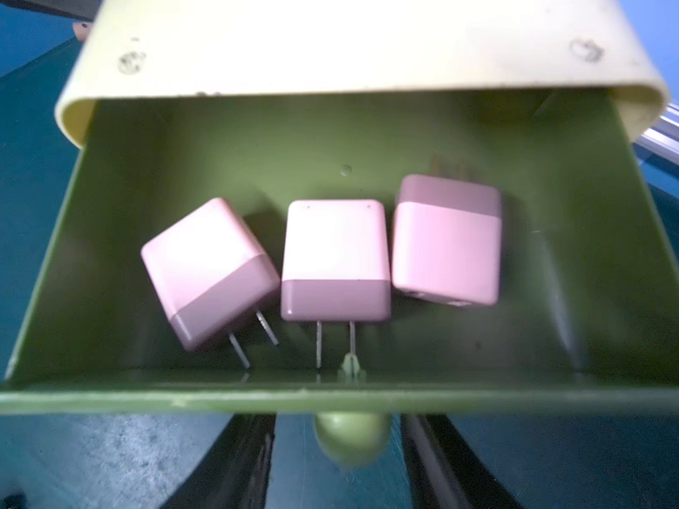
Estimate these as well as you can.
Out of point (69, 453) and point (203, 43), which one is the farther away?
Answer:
Farther: point (69, 453)
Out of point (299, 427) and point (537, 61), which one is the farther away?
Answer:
Farther: point (299, 427)
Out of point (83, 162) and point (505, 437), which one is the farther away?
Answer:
Farther: point (505, 437)
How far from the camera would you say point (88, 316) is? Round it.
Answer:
Around 10 centimeters.
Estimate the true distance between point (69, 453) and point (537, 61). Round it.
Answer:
The distance is about 38 centimeters.
